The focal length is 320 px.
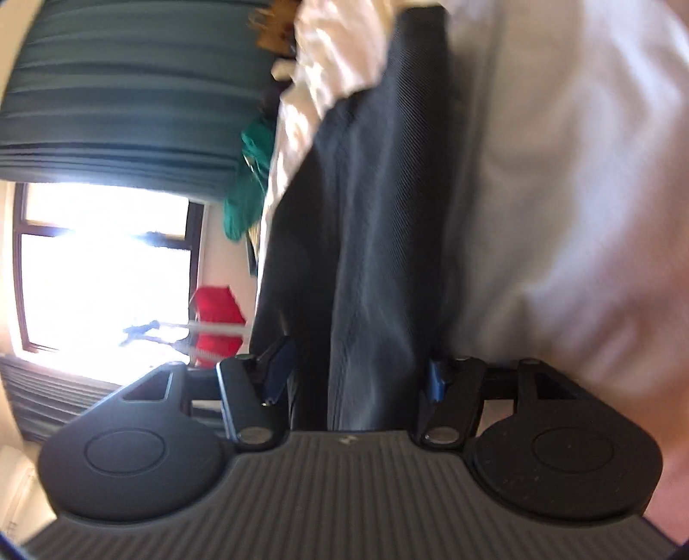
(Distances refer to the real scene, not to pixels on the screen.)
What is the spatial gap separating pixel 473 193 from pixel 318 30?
504mm

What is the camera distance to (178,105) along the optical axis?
131.1cm

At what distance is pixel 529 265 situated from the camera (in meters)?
0.10

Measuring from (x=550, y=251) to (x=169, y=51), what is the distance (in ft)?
6.28

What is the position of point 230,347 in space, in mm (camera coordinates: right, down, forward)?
(-511, 332, 1273)

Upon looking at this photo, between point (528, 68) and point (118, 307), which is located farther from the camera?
point (118, 307)

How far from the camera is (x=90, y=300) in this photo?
1525mm

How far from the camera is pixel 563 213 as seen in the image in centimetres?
9.0

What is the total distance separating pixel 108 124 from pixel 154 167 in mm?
396

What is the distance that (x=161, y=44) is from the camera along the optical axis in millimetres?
1185

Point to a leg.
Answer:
(366, 216)

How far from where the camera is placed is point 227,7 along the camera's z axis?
4.120 feet

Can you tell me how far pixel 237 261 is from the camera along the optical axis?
1.69 meters

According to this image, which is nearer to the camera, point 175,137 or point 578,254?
point 578,254

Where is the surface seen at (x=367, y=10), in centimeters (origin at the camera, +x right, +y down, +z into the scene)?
(2.0, -29.9, 28.3)

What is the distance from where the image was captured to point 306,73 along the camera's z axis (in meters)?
0.46

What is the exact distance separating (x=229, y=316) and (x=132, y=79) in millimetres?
1356

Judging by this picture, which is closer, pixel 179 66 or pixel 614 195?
pixel 614 195
